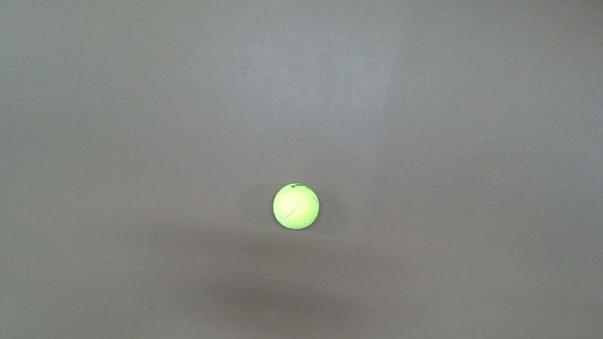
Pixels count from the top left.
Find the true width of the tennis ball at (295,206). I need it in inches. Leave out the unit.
2.7
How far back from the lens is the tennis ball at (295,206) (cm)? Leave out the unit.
57.6
